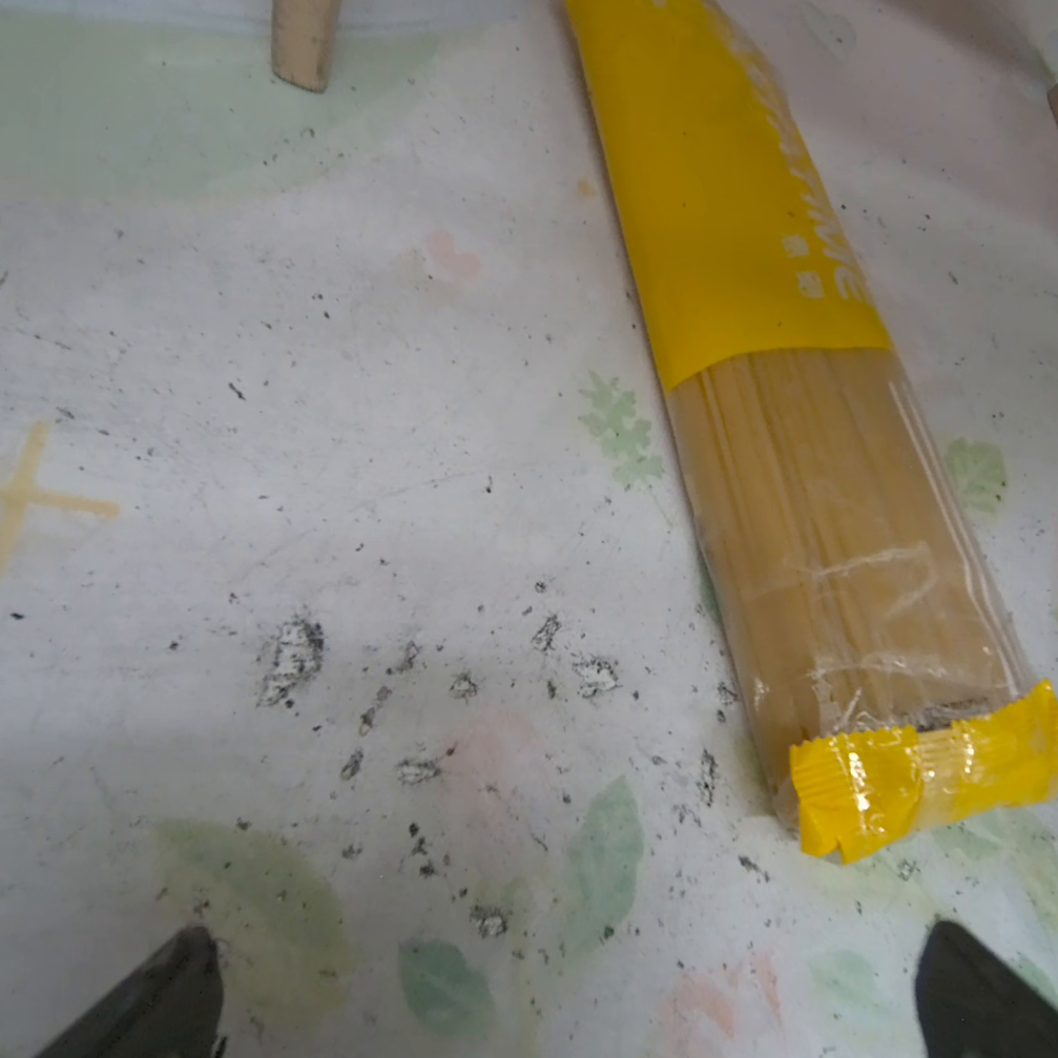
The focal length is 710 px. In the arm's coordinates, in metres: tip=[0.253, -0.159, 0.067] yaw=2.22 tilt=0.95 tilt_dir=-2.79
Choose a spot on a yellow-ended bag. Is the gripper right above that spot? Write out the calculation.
Yellow-ended bag: pixel (811, 451)
Where the gripper would land: (460, 955)
Offset right in the picture ≈ 0.082 m
Offset up in the picture ≈ 0.112 m
Picture right, in the arm's axes = (cos(yaw), sin(yaw)) = (cos(2.22), sin(2.22)) = (-0.605, 0.797)
Picture up, in the arm's axes = (-sin(yaw), cos(yaw)) = (-0.797, -0.605)
Move = offset right × picture right + offset up × picture up = 0.082 × (-0.605, 0.797) + 0.112 × (-0.797, -0.605) = (-0.139, -0.002) m
New position = tip + move = (0.253, -0.159) + (-0.139, -0.002) = (0.114, -0.161) m
Distance to move = √((-0.139)² + (-0.002)²) = 0.139 m
Lined up (within 0.02 m)? 0.139 ≥ 0.02, so no
